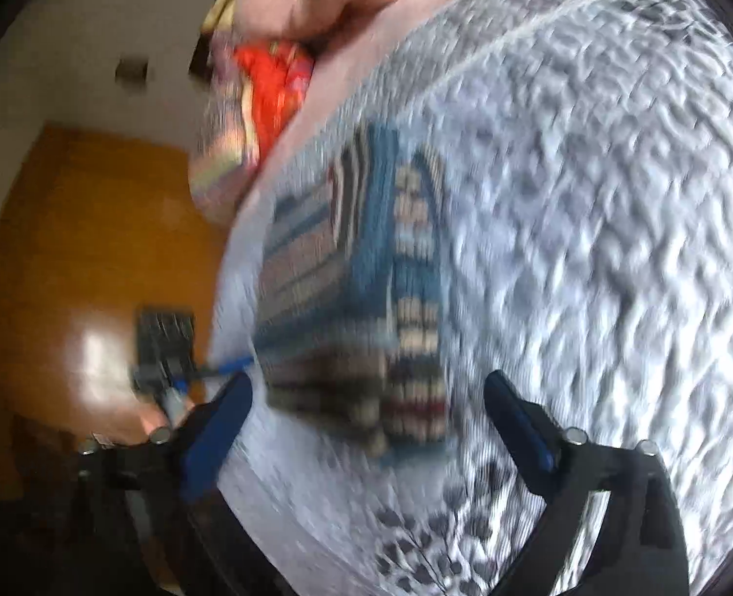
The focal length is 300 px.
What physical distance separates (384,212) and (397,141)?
0.076 meters

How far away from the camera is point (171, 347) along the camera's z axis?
0.336 meters

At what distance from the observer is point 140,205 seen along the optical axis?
6.045 feet

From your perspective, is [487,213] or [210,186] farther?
[210,186]

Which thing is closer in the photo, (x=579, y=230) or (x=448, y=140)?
(x=579, y=230)

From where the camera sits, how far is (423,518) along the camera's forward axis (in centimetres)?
16.9

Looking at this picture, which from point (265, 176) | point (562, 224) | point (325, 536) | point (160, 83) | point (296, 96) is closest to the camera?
point (562, 224)

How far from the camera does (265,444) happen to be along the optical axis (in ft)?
1.429

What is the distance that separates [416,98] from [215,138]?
0.666 m

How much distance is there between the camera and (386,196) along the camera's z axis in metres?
0.198

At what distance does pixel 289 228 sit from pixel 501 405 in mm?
271

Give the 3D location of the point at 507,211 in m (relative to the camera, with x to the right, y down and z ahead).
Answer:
(0.088, -0.054, 0.168)

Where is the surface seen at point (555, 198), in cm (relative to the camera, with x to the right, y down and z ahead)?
(10.8, -5.7, 14.0)

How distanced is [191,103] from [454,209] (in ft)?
7.935

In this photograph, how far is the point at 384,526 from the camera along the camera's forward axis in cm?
19.7

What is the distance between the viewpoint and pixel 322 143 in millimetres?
464

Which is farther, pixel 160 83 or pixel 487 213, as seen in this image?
pixel 160 83

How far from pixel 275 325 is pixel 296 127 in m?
0.573

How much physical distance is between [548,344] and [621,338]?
41 mm

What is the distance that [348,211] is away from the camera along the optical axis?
0.212m

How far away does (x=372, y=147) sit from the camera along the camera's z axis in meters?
0.210

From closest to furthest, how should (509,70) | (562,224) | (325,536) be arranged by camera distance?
(562,224)
(509,70)
(325,536)

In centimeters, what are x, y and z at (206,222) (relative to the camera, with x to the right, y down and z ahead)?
(-132.8, -62.7, 219.9)
